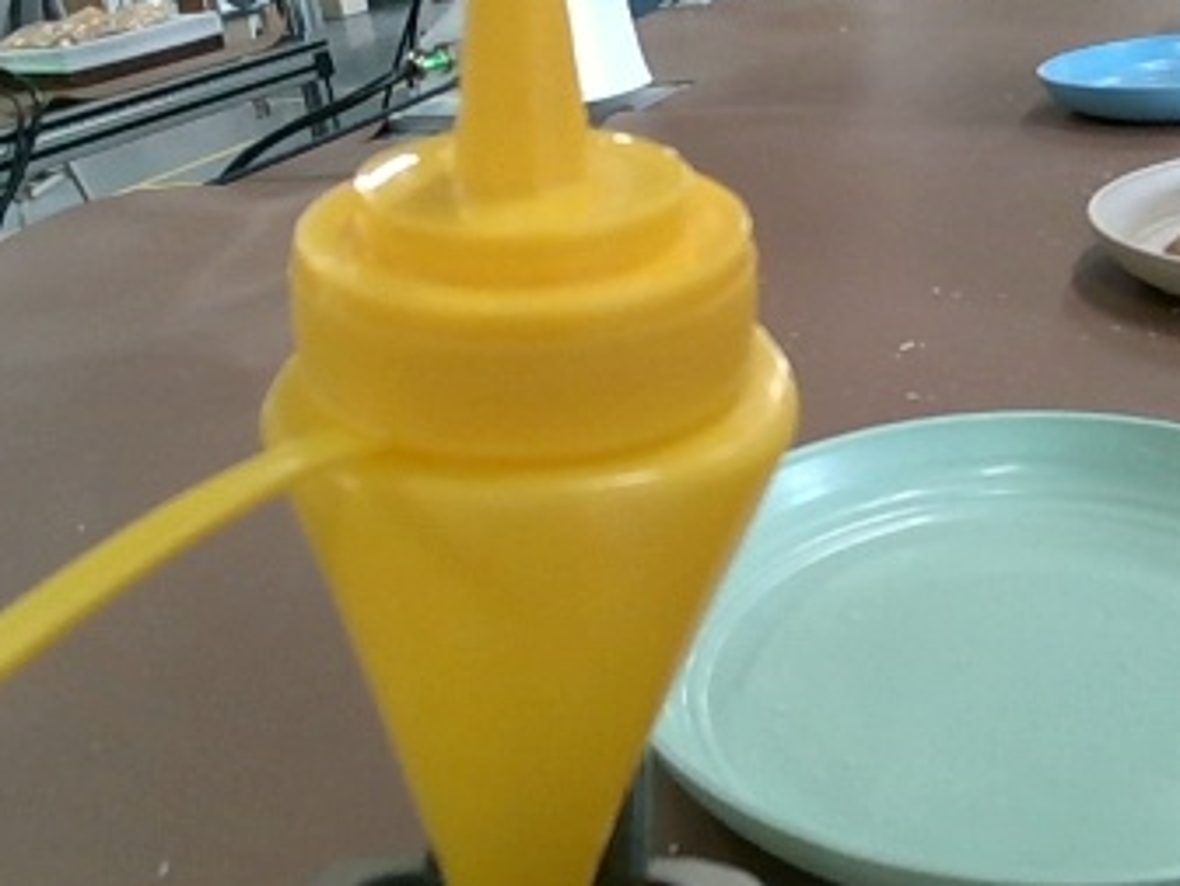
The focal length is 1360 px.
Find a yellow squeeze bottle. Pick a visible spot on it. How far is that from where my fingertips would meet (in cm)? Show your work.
Where the fingertips would meet: pixel (564, 811), depth ≈ 16.4 cm
Yellow squeeze bottle: pixel (523, 292), depth ≈ 9.9 cm
Ahead = object depth - fingertip depth = 9.9 - 16.4 = -6.5 cm
Right of the fingertips ≈ 0.1 cm
Down from the fingertips ≈ -6.2 cm
Distance = sqrt(ahead^2 + right^2 + down^2) = sqrt((-6.5)^2 + 0.1^2 + (-6.2)^2) = 9.0 cm
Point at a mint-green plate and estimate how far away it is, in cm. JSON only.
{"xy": [1031, 663], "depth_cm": 32.8}
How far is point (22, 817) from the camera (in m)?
0.329
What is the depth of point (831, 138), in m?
0.928
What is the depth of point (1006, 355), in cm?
52.5
